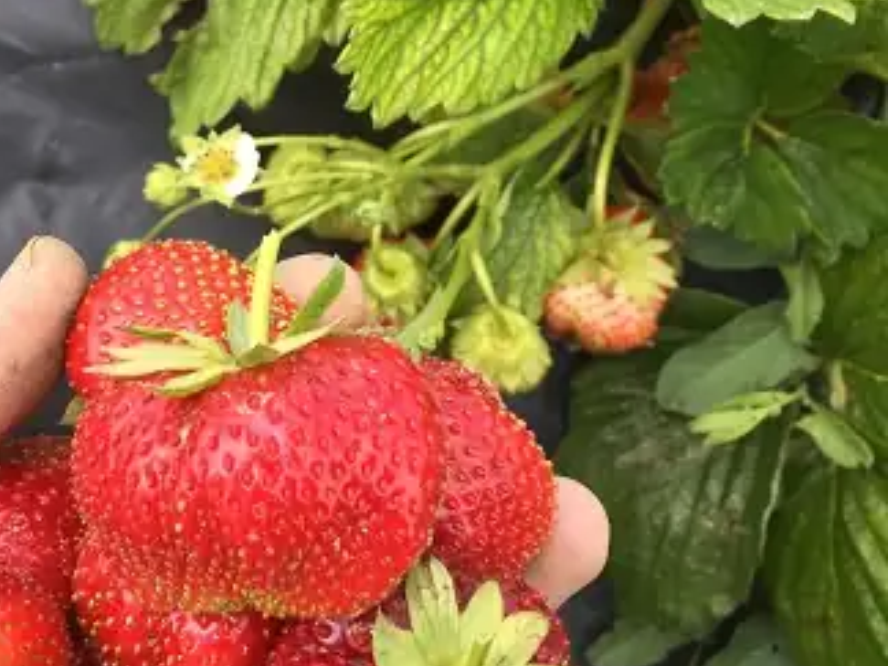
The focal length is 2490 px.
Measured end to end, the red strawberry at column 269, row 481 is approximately 5 centimeters.
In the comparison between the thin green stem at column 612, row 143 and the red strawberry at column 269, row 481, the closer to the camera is the red strawberry.
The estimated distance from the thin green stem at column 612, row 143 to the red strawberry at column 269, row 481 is 15 centimeters.
